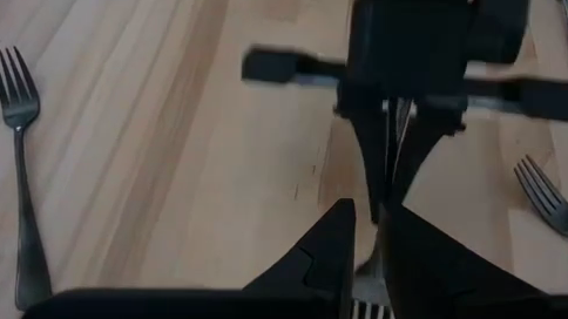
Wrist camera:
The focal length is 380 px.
If x were measured rightward from the left edge, which of the dark fork at (15, 87) and the image centre would have the higher x, the object or the centre?
A. the object
B. the centre
=> B
If this picture were projected onto a screen, which side would the dark fork at (15, 87) be on for the audience in front: left or right?
A. right
B. left
=> B
